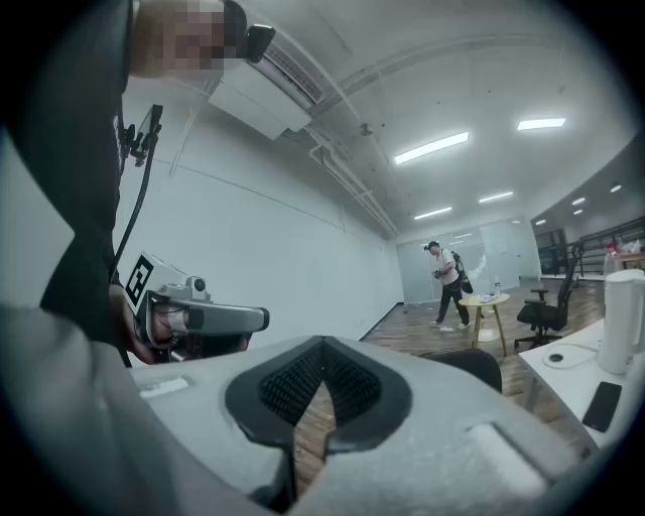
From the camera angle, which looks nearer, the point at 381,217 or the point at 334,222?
the point at 334,222

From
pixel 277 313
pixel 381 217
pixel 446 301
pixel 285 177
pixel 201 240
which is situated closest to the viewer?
pixel 201 240

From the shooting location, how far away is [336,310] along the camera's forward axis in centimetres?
209.3

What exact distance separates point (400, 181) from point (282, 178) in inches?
131.93

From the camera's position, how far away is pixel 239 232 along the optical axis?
1.235 m

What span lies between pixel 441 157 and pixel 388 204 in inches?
86.20

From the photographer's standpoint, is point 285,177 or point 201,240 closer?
point 201,240

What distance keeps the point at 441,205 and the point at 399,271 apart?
9.313 ft

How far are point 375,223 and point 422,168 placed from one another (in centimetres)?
199.6

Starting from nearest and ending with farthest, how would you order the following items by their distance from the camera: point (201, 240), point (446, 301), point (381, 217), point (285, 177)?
point (201, 240) < point (285, 177) < point (446, 301) < point (381, 217)

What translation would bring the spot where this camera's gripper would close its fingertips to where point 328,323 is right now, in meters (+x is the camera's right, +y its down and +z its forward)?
(0.051, 0.788, 1.793)

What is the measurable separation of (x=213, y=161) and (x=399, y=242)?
5733 mm

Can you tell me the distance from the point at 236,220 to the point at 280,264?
60.7cm

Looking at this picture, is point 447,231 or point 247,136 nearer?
point 247,136

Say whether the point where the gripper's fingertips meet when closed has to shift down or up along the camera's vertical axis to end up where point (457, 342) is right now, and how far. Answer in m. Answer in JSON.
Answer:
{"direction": "down", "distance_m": 1.150}

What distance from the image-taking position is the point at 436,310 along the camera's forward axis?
330.9cm

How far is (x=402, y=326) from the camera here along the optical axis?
9.376ft

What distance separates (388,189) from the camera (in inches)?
153.30

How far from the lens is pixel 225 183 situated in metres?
1.179

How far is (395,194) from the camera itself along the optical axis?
13.420ft

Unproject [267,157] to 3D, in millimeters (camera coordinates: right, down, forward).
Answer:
(-709, -1257, 1618)

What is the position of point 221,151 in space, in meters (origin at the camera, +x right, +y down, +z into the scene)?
(-1.026, -1.065, 1.147)

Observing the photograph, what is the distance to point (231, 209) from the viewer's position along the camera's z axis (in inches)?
47.44

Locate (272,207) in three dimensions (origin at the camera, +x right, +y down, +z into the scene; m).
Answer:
(-0.572, -0.569, 1.573)

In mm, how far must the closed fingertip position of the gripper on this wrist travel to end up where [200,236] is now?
1302

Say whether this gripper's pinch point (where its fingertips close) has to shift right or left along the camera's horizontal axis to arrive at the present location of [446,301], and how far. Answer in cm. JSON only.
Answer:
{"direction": "right", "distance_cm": 225.0}

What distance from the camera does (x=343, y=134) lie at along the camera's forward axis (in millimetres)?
2123
